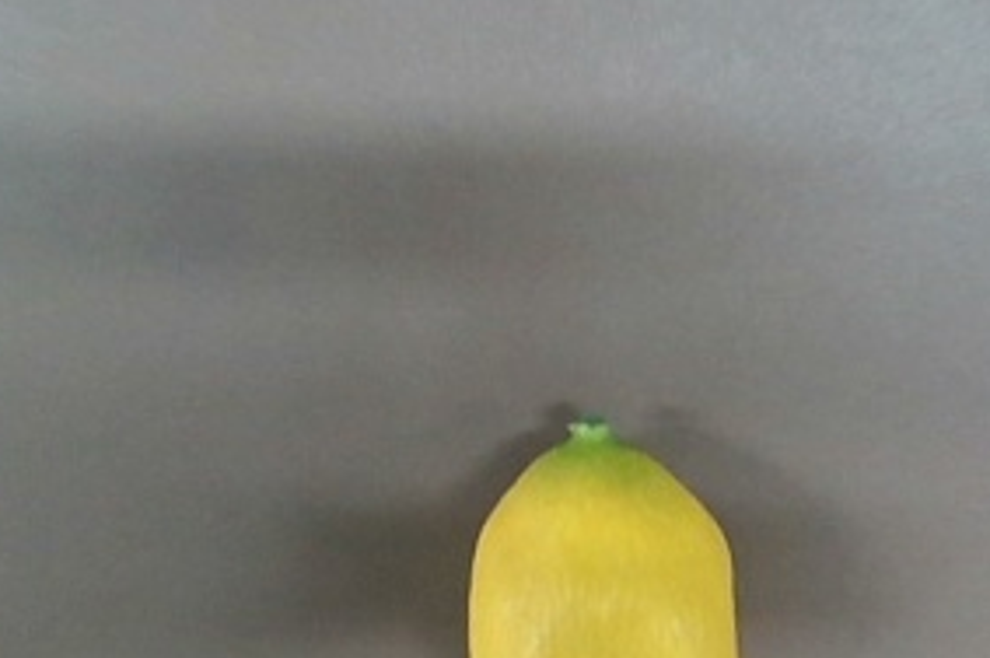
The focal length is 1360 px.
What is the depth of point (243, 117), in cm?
31.3
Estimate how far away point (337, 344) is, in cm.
32.3
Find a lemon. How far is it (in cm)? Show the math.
Location: (599, 635)
Edges: (465, 638), (737, 621)
Size in the image = √((737 - 465)² + (638 - 621)²) = 273 px
True size ≈ 5.8 cm
Distance from the camera = focal length · true size / size in the image = 1360 · 5.8 / 273 = 28.9 cm
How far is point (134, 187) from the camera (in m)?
0.318
